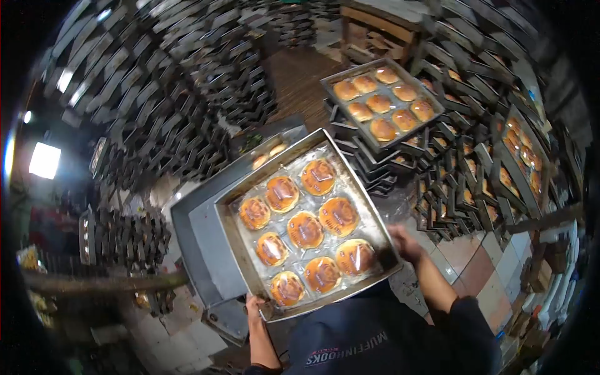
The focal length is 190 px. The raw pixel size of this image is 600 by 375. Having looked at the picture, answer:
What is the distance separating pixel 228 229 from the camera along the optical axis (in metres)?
0.597

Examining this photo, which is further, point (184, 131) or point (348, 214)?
point (184, 131)

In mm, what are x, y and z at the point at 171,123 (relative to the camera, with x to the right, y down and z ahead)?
(-811, -413, 917)

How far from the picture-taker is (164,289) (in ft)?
4.089

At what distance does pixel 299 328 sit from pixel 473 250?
177.7cm

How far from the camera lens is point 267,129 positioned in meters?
1.705

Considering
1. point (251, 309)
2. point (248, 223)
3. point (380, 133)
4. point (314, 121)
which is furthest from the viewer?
point (314, 121)

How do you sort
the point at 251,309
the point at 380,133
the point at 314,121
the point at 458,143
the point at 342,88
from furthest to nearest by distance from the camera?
the point at 314,121 → the point at 458,143 → the point at 342,88 → the point at 380,133 → the point at 251,309

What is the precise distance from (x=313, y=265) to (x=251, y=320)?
0.844 ft

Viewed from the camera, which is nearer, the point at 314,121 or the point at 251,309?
the point at 251,309

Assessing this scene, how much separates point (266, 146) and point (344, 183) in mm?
440

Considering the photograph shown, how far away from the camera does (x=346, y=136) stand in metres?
0.901

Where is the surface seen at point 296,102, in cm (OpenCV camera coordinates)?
(-7.7, -91.6, 183.2)

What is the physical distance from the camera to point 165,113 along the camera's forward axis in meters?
0.856

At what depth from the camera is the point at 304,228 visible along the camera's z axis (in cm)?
49.4

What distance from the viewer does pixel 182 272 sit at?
1192mm

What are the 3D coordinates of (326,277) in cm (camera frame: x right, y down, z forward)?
(5.6, 21.9, 45.3)

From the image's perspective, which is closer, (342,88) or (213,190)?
(342,88)

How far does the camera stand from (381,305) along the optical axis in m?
0.383

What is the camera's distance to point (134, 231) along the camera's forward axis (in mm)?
1236

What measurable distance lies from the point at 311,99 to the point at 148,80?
5.045 feet

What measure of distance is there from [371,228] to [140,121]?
118.0 cm

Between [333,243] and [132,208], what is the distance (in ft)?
9.423
